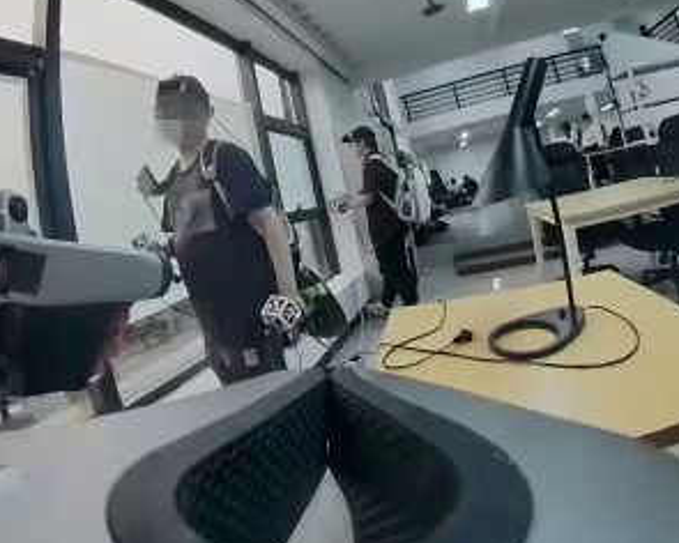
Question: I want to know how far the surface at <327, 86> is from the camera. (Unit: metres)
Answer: Approximately 3.39 m

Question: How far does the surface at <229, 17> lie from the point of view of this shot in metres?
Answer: Approximately 2.01 m

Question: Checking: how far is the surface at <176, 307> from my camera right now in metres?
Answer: Approximately 1.73 m

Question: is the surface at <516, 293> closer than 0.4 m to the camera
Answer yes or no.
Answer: No

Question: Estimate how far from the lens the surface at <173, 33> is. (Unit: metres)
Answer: Approximately 1.77 m

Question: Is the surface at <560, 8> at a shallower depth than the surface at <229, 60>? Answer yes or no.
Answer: No

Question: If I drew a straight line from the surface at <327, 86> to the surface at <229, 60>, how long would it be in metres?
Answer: Approximately 1.36 m

